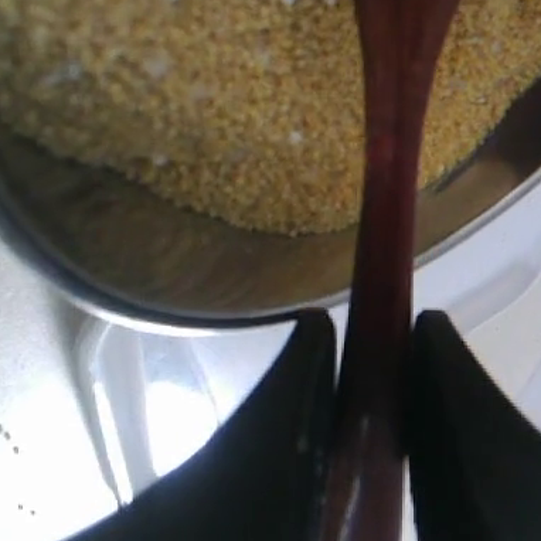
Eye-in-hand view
**Would the metal bowl @ (x=132, y=255) be cut away before the middle if you cropped the photo bit by bit from its left side?**
yes

**Would a gripper starting at the right edge of the image have less or more risk of hitting the metal bowl @ (x=132, y=255) than one at the left edge?**
less

